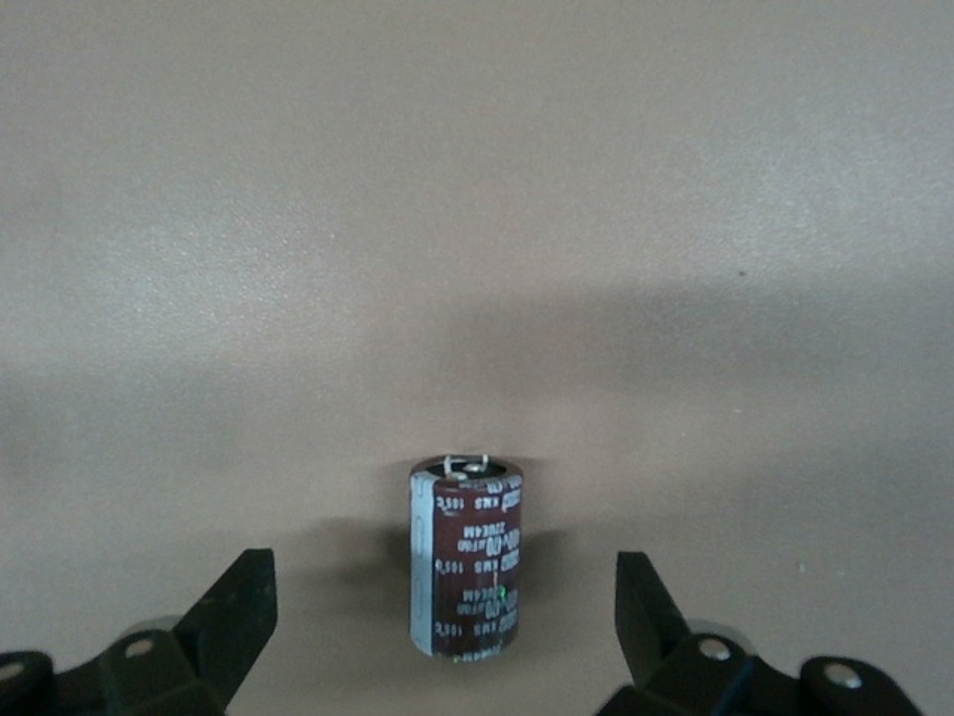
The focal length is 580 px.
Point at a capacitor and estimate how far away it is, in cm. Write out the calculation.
Location: (465, 495)
Opposite edges: (466, 455), (466, 661)
Span in the image = 661 − 455 = 206 px
Real span ≈ 5.2 cm
Distance = focal length × real span / span in the image = 580 × 5.2 / 206 = 14.6 cm
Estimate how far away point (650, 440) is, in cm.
16.9
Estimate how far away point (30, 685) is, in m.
0.094
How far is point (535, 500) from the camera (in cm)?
17.1
